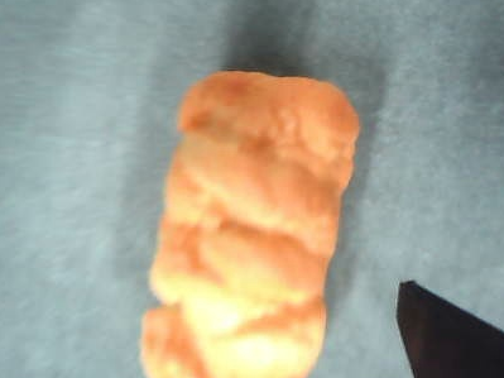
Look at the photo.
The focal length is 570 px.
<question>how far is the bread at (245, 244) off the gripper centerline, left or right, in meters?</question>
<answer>0.016 meters right, approximately.</answer>
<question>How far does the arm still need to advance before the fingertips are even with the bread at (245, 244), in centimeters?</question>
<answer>About 4.0 centimeters, forward only.</answer>
